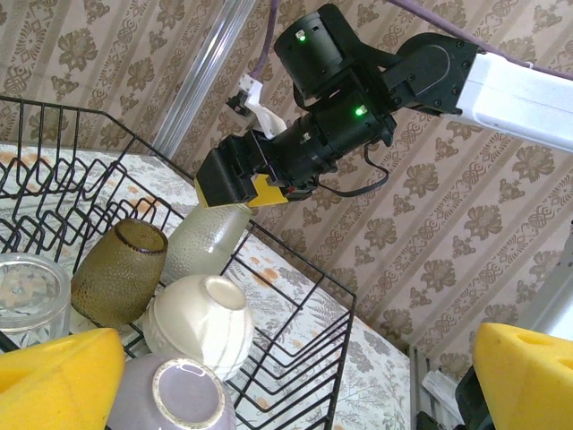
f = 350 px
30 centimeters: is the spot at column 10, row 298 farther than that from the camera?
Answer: No.
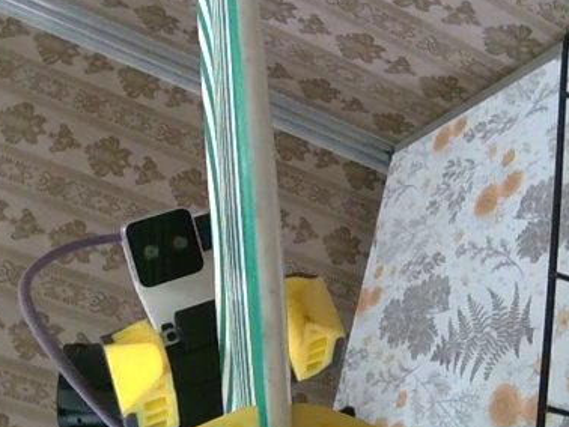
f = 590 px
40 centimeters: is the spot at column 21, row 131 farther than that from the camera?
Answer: Yes.
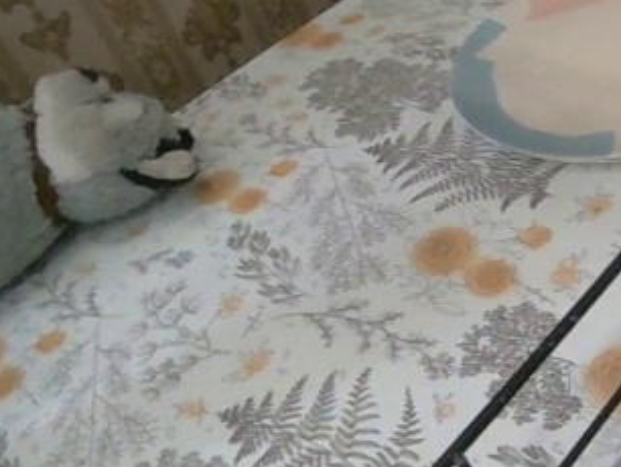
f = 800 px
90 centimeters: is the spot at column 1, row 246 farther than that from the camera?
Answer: No.
